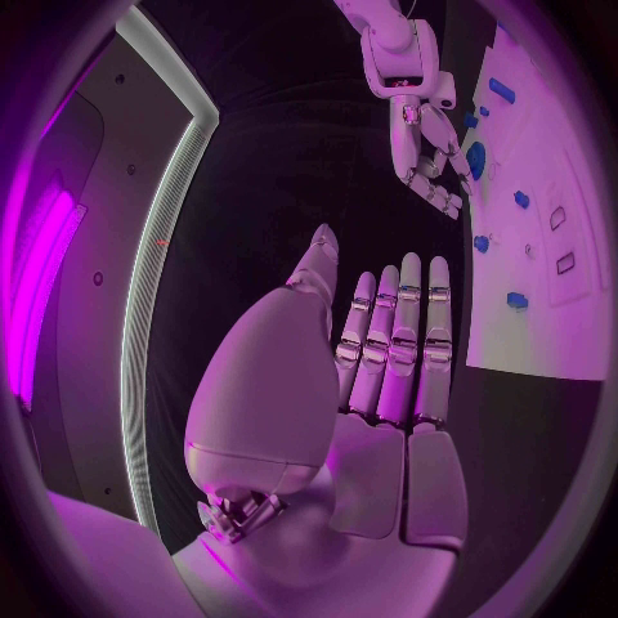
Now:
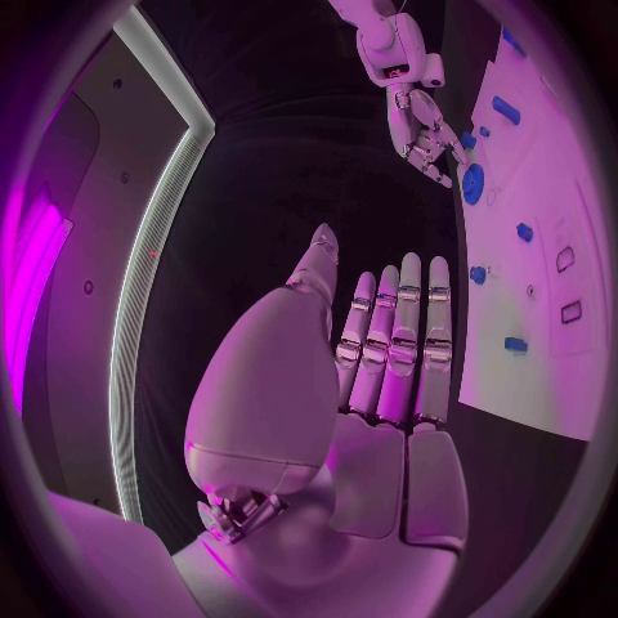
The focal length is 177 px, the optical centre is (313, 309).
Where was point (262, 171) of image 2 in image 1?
[268, 157]
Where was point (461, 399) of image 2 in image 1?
[468, 362]
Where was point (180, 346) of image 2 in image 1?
[191, 331]
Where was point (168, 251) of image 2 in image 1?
[176, 240]
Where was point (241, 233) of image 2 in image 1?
[250, 217]
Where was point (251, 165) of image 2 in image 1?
[257, 151]
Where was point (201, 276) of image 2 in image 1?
[211, 261]
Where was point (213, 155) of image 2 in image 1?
[217, 143]
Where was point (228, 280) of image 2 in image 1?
[238, 262]
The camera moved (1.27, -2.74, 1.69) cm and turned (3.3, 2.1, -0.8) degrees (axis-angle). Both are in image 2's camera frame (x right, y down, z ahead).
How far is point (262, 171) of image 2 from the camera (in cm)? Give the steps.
Match in image 1: (268, 157)
Lens distortion: too large to triangulate
Depth by eye: about 84.7 cm
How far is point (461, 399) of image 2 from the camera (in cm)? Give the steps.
Match in image 1: (468, 362)
Lens distortion: too large to triangulate
Depth by eye: about 20.9 cm
